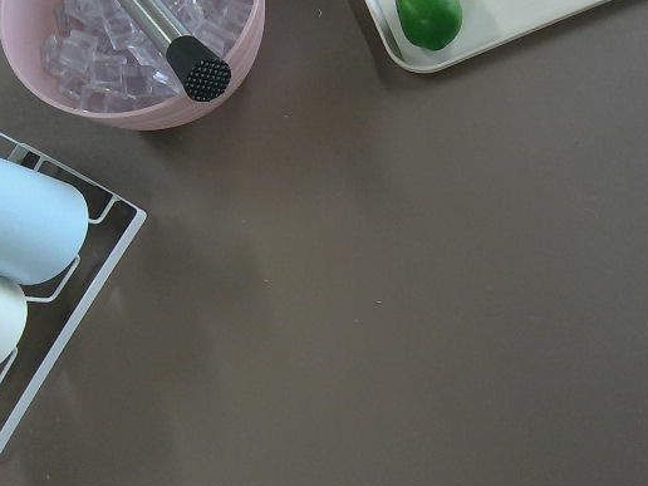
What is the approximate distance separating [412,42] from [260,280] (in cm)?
22.5

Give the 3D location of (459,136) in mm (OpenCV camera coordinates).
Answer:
(107, -85, 460)

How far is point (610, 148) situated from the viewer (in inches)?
17.24

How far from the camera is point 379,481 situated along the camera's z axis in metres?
0.42

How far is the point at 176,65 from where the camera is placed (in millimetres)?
377

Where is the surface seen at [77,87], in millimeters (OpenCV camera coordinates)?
(-187, -118, 452)

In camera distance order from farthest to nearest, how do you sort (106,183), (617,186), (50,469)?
(106,183), (50,469), (617,186)

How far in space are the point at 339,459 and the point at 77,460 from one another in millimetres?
203

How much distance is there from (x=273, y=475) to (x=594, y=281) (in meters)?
0.28

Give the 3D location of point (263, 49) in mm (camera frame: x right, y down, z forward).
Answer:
(-52, -166, 505)

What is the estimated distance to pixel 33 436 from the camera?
1.534 feet

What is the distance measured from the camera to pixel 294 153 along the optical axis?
480 mm

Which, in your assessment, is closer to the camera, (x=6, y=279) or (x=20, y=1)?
(x=6, y=279)

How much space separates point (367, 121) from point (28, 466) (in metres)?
0.38

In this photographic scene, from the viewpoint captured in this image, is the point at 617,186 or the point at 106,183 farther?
the point at 106,183

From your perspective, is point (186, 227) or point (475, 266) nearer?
point (475, 266)

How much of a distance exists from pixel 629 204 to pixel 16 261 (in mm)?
426

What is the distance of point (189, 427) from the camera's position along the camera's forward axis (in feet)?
1.47

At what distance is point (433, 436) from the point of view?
418mm

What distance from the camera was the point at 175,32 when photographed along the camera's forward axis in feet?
1.28

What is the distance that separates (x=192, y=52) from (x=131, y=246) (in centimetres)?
18.4

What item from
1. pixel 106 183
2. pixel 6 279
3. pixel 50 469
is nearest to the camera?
pixel 6 279

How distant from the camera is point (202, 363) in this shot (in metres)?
0.46
